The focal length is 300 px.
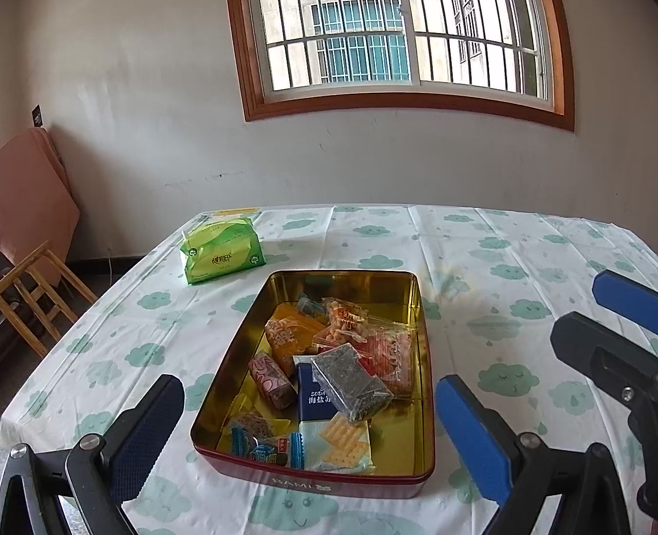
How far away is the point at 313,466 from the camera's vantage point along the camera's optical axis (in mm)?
185

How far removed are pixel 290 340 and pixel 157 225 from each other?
168.8 centimetres

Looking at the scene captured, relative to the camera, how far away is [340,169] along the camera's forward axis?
128.8cm

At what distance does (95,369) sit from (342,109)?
4.071 feet

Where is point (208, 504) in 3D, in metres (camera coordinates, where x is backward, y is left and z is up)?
(-0.168, 0.094, -0.187)

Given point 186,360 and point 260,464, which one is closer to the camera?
point 260,464

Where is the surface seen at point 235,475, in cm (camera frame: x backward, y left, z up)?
(-18.6, 7.2, -16.4)

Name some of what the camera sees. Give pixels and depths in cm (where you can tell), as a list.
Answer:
- orange packet [290, 332]: 29.4 cm
- dark grey packet [350, 380]: 21.4 cm
- cloud-print tablecloth [505, 262]: 43.8 cm
- green tissue pack [222, 255]: 45.2 cm
- wooden stool [37, 292]
- blue cracker packet [311, 397]: 23.1 cm

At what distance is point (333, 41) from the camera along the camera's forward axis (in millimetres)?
1173

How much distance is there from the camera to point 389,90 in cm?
110.6

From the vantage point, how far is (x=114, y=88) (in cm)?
117.2

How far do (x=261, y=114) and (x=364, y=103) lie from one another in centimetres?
46.2

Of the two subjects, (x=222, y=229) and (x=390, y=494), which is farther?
(x=222, y=229)

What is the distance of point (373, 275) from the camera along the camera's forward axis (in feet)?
1.15

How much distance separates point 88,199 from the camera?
5.205ft

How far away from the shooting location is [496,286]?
38.6 centimetres

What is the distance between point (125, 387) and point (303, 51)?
1564mm

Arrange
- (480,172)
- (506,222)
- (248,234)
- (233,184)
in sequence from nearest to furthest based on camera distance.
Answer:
(248,234) → (506,222) → (480,172) → (233,184)
